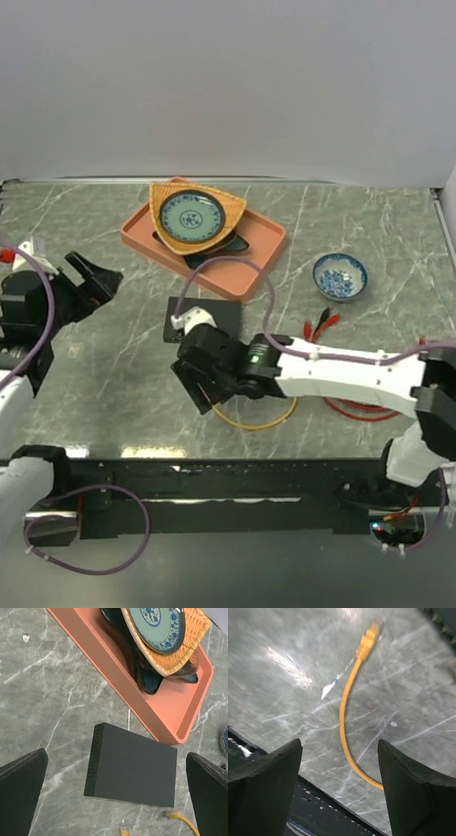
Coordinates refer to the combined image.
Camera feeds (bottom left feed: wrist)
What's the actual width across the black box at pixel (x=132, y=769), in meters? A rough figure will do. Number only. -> 0.10
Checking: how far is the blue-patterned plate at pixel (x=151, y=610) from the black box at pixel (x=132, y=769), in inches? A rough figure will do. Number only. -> 10
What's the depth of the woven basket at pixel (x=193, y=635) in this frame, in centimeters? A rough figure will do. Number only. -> 44
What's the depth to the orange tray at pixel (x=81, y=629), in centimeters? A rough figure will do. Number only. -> 34
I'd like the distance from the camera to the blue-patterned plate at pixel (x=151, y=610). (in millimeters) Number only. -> 394
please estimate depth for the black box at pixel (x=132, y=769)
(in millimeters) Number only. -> 363
